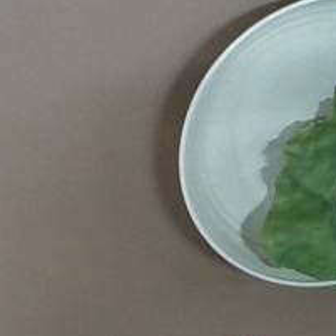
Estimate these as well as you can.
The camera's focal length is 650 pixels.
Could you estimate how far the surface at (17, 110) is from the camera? 0.401 meters.
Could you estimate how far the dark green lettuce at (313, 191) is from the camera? 0.421 meters.
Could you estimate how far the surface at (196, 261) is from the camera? 0.470 meters.
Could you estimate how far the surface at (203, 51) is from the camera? 0.412 meters.
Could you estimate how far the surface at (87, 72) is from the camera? 0.402 meters.
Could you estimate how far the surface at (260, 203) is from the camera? 0.457 meters.
